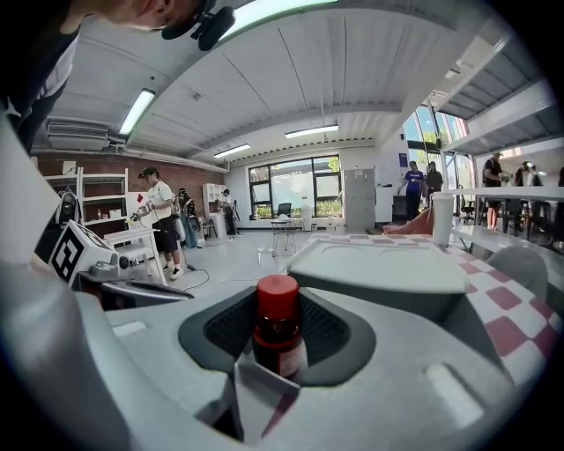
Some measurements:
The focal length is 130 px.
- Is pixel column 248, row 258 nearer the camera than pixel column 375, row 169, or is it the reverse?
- Pixel column 248, row 258
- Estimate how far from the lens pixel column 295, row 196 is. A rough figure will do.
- 4.7 meters
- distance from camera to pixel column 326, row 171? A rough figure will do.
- 4.3 meters
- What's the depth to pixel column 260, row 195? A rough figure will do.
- 5.0 meters
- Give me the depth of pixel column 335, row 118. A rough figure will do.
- 2.5 meters
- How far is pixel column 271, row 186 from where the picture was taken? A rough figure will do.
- 4.9 meters
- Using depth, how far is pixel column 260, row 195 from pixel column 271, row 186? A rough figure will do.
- 0.6 meters
